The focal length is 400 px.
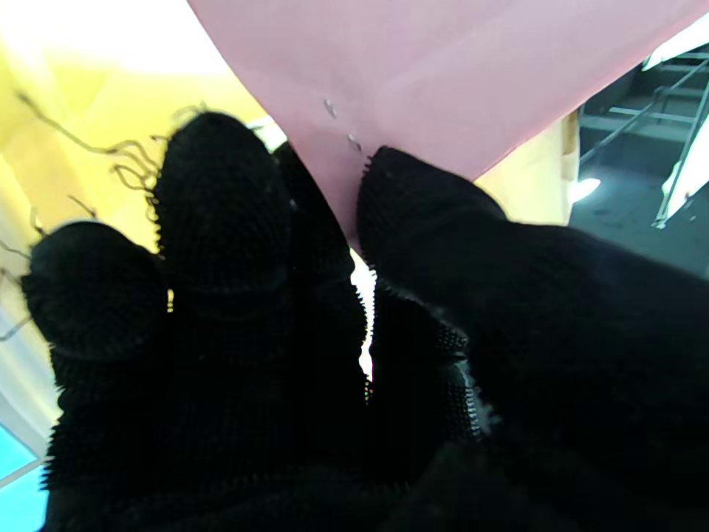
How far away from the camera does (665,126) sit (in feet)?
14.62

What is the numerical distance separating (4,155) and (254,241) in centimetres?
38.4

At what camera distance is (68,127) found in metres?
0.34

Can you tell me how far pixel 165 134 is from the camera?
15.57 inches

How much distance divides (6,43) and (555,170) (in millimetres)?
1089

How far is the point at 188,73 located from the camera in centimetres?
39.4

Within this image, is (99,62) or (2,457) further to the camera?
(2,457)

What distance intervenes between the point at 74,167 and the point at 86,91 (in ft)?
0.22

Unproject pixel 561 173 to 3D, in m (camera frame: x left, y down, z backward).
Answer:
(-0.518, -0.235, -1.077)

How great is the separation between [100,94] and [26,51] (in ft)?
0.20

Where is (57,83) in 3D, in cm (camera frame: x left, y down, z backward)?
(25.7, -15.8, -32.2)

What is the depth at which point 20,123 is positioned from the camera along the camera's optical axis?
1.030ft

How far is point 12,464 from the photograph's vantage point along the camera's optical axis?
407 millimetres

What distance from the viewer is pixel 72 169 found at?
34.9 cm

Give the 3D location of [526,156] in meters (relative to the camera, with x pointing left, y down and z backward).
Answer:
(-0.382, -0.248, -0.953)

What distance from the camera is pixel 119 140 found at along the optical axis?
367 millimetres

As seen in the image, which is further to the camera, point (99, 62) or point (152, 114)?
point (152, 114)

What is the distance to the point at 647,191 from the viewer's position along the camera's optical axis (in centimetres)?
405.1

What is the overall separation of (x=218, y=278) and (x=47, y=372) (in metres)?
0.46

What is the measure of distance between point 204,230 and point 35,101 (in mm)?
374
